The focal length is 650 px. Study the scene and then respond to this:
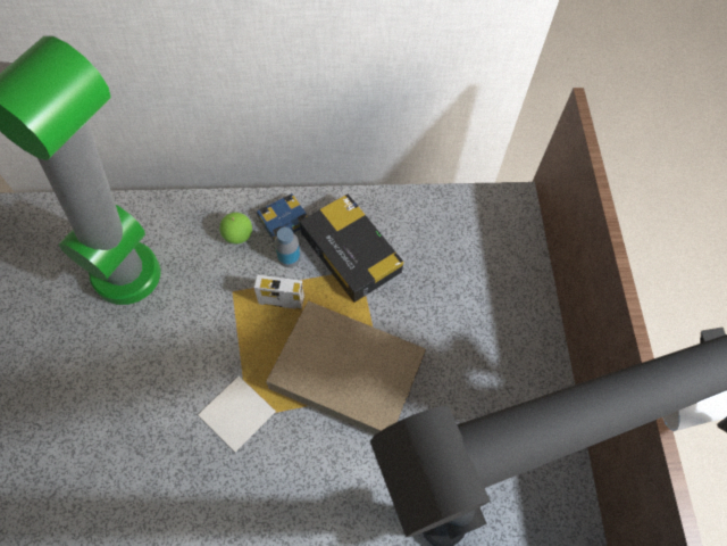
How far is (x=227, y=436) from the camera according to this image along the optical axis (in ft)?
3.74

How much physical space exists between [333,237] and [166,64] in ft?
1.75

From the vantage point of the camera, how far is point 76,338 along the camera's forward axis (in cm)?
122.0

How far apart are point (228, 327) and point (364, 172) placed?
0.70 metres

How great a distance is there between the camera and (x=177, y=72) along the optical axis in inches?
55.63

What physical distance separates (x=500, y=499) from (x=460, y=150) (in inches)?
36.61

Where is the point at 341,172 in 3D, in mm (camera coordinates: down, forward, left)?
(-274, 1764, 60)

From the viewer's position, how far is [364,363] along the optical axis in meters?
1.16

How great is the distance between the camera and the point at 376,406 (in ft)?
3.69

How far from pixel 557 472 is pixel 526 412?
30.73 inches

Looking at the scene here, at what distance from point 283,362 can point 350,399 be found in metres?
0.14

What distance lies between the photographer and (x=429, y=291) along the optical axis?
1278 millimetres

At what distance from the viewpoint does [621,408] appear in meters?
0.45

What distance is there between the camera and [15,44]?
1.33 m

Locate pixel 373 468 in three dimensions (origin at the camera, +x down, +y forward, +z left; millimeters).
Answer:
(339, 1123, -17)

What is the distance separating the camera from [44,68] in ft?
2.38

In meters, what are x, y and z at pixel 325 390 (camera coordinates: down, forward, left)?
(0.206, 1.135, 0.067)

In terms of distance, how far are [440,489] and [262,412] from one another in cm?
83.0
